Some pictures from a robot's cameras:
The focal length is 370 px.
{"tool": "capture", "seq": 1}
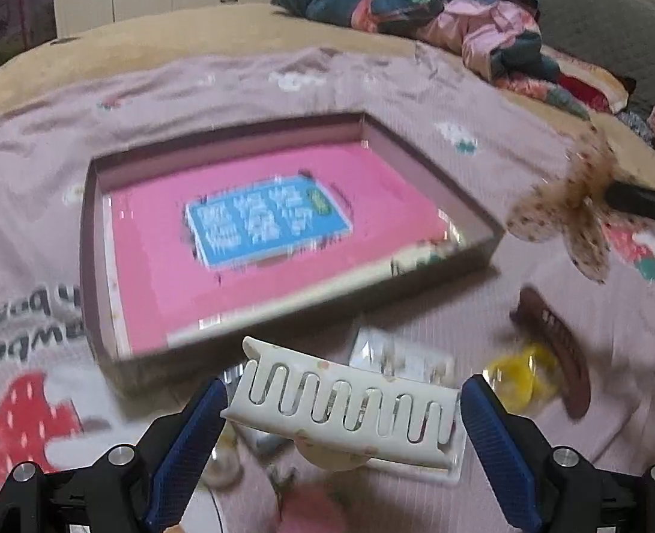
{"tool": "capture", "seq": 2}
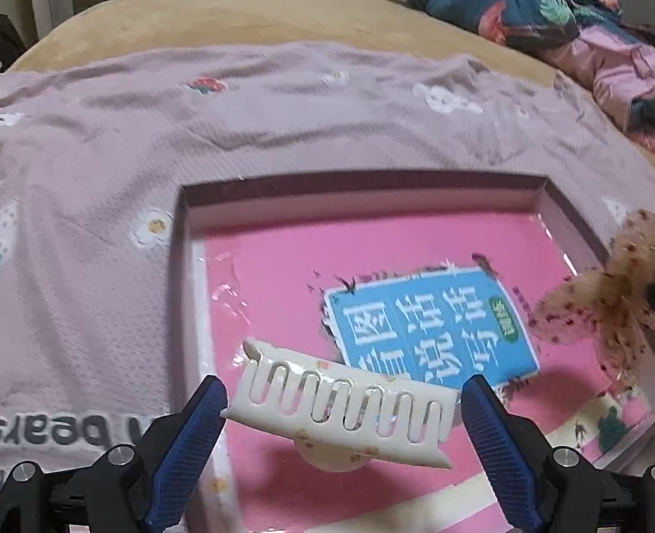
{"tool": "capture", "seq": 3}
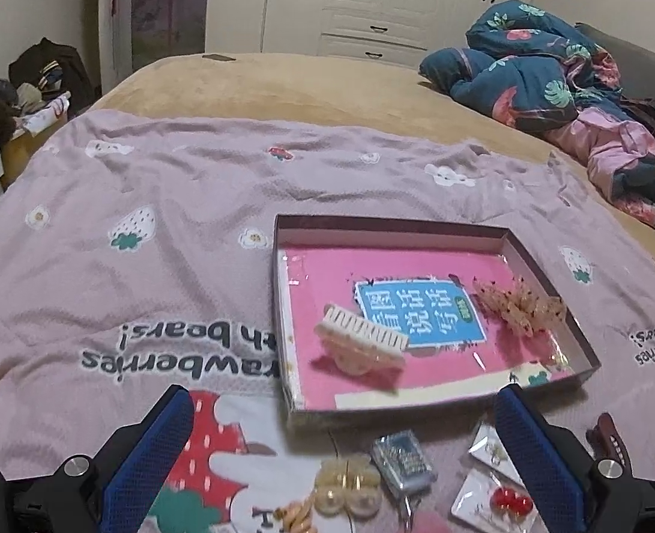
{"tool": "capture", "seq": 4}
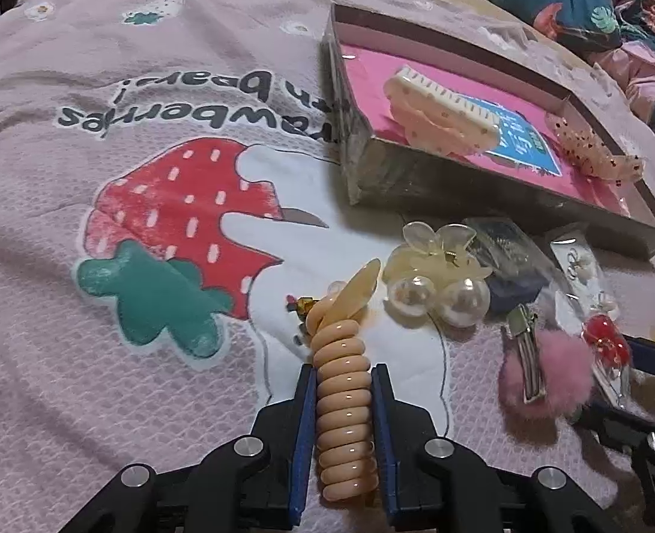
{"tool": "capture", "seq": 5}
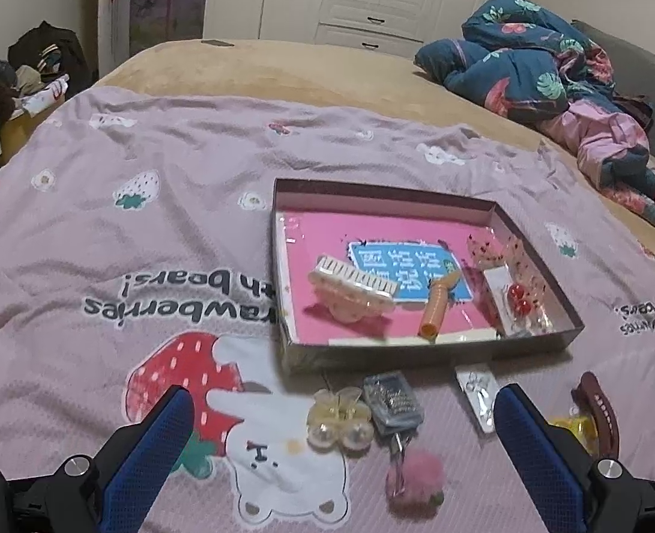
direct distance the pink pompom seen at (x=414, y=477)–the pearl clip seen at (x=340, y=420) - 2.4 inches
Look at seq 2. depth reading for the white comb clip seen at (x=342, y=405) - 4.1 inches
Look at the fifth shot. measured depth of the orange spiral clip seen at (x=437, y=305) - 12.8 inches
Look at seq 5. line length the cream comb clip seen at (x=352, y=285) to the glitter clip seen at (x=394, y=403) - 4.0 inches
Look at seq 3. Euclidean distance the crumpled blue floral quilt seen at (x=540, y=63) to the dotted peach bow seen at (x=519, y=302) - 43.5 inches
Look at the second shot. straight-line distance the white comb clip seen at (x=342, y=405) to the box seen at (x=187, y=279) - 5.1 inches
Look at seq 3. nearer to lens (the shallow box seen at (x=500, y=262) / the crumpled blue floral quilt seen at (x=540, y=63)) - The shallow box
